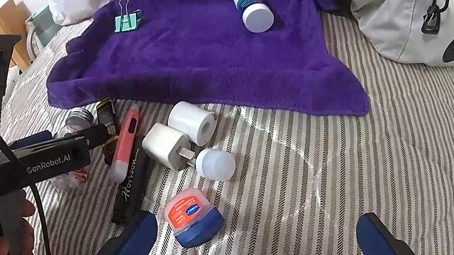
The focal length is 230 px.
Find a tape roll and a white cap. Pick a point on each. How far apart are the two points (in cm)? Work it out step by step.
Tape roll: pixel (192, 121), depth ~ 17.5 cm
White cap: pixel (215, 164), depth ~ 16.1 cm
Offset in the image plane ~ 3.8 cm
Depth offset = 17.5 - 16.1 = 1.4 cm
Straight-line distance = sqrt(offset in the image plane**2 + depth offset**2) = sqrt(3.8**2 + 1.4**2) = 4.0 cm
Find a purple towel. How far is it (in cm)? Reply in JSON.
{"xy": [207, 59], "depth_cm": 24.2}
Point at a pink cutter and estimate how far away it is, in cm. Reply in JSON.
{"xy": [125, 142], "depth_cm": 17.7}
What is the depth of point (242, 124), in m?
0.204
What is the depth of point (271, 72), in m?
0.185
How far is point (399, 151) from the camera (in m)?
0.190
